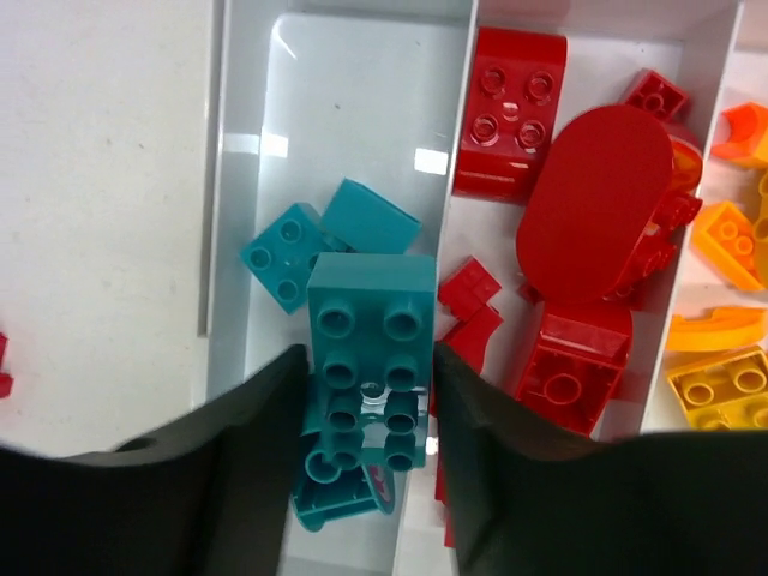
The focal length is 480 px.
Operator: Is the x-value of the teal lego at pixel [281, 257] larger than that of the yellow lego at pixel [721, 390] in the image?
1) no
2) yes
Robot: 1) no
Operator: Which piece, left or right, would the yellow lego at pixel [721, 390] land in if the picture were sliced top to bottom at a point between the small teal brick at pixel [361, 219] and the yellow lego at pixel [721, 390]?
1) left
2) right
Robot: 2) right
